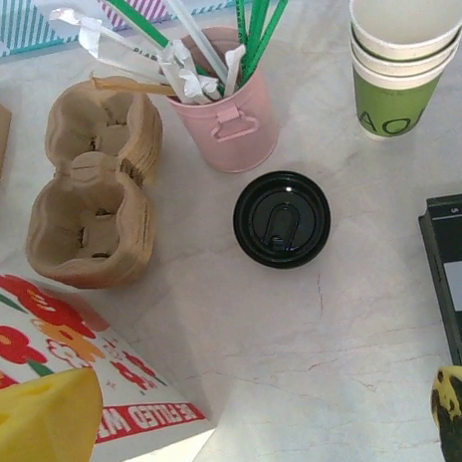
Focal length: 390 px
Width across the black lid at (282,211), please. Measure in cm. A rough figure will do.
9
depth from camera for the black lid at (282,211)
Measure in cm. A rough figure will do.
38
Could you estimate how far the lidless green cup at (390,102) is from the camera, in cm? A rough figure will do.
35
